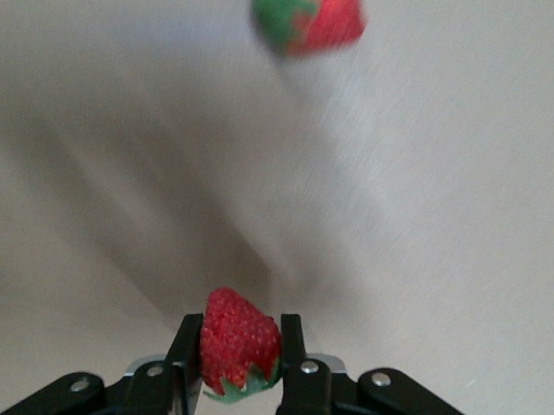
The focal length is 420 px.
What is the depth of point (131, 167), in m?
0.145
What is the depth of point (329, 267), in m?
0.156
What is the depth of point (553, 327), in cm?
16.6
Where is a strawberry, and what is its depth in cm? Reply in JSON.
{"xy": [239, 344], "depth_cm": 12.2}
